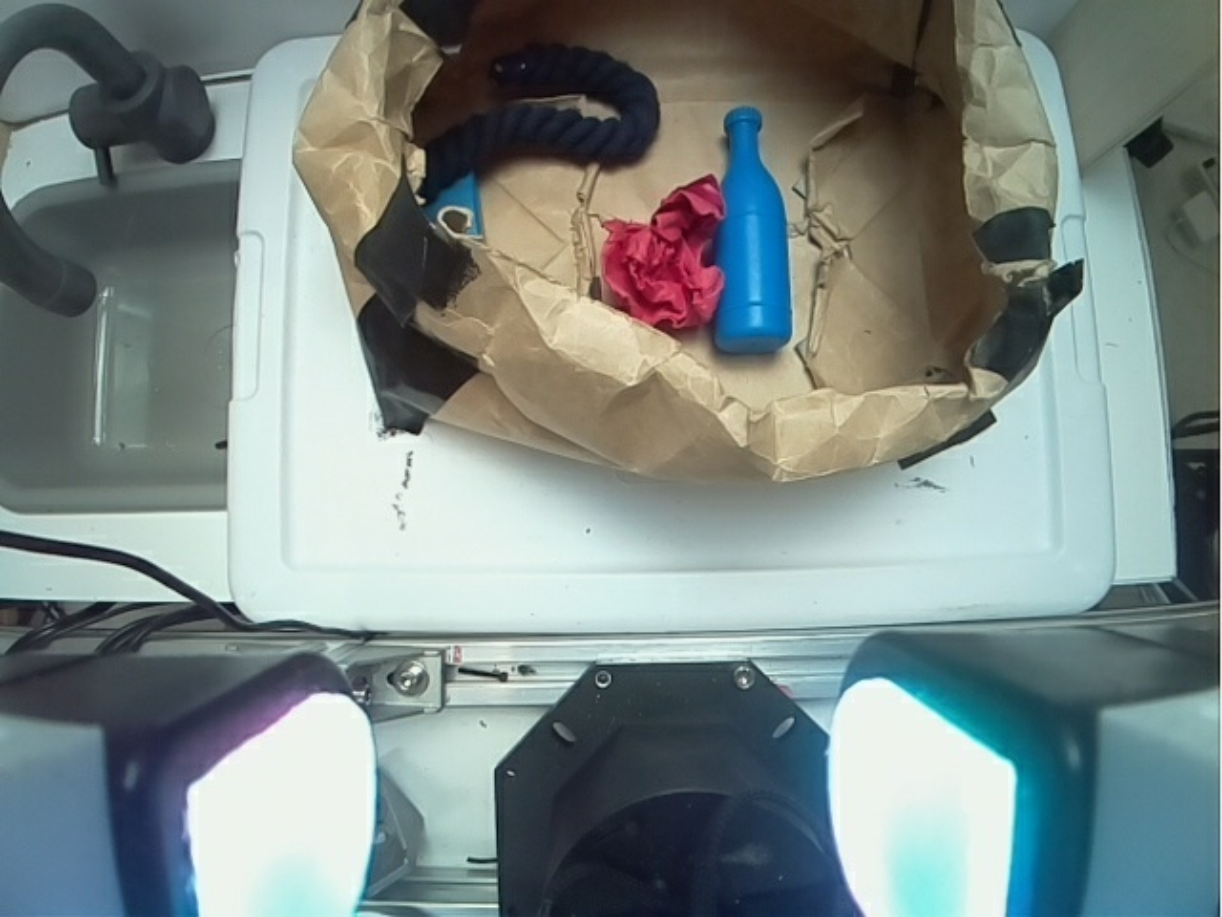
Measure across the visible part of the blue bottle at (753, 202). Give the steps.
Real size ≈ 11.4 cm
Endpoints: (753, 107), (753, 352)
Size in pixels = 352 − 107 = 245 px
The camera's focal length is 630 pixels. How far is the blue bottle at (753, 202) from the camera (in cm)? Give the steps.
Distance from the camera = focal length × real size ÷ size in pixels = 630 × 11.4 ÷ 245 = 29.3 cm
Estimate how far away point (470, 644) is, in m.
0.298
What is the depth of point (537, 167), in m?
0.304
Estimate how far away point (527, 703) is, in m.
0.300
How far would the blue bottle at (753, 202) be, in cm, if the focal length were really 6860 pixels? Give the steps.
Distance from the camera = focal length × real size ÷ size in pixels = 6860 × 11.4 ÷ 245 = 319.2 cm
